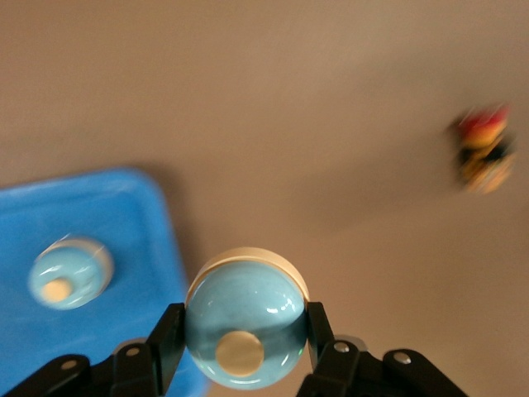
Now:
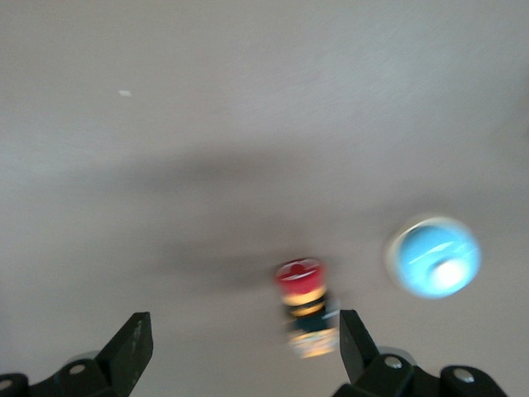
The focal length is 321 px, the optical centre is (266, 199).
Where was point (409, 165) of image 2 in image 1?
out of view
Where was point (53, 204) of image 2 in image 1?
[253, 91]
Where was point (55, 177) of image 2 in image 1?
[257, 63]
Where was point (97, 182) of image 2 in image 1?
[297, 65]
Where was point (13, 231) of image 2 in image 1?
[212, 123]
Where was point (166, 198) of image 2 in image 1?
[356, 76]
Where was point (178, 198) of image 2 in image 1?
[367, 76]
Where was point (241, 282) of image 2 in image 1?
[413, 148]
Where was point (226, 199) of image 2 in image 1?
[405, 74]
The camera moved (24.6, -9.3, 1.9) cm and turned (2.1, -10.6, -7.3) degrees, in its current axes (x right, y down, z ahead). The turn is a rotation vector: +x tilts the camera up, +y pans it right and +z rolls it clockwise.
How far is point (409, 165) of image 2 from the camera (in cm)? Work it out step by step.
In image 1: out of view, so can't triangulate
Depth by eye: about 25.9 cm
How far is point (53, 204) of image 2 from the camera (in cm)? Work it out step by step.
In image 1: (253, 91)
Lens distortion: small
Without the rotation = (253, 91) rotated by (-2.1, 10.6, 7.3) degrees = (326, 106)
Parallax in x = 326 - 53 = 273 px
Pixels from centre = 326 - 266 = 60 px
Depth = (focal length * move right - pixels from centre * move ahead) / parallax = (321 * 24.6 - 60 * 1.9) / 273 = (7896.6 - 114) / 273 = 7782.6 / 273 = 28.5 cm
